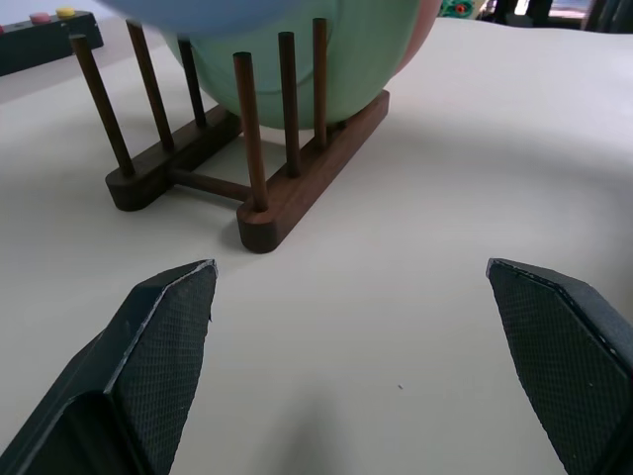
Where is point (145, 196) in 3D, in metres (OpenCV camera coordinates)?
(-0.109, -0.028, 0.249)

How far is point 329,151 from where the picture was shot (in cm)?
26.7

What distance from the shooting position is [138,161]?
263mm

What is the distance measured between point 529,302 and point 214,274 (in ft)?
0.245

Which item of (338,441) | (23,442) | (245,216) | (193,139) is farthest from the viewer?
(193,139)

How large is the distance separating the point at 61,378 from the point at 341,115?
25.1cm

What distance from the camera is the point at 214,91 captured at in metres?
0.286

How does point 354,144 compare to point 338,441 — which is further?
point 354,144

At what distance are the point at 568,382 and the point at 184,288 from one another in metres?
0.076

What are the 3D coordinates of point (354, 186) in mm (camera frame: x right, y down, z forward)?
(26, -36, 263)

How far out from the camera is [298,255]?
0.695ft

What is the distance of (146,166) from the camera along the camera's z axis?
258 mm

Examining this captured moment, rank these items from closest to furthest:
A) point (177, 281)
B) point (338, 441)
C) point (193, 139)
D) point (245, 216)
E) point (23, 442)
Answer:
point (23, 442) → point (177, 281) → point (338, 441) → point (245, 216) → point (193, 139)

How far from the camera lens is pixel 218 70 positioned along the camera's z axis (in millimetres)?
273

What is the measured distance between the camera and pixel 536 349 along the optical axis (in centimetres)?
8.1

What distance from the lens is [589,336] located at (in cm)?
6.5

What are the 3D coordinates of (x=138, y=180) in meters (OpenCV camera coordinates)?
(-0.112, -0.038, 0.246)

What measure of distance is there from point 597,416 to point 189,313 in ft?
0.255

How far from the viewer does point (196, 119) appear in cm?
29.7

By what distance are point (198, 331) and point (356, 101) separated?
0.219 meters

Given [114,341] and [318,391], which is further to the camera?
[318,391]

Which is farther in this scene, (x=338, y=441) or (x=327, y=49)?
(x=327, y=49)
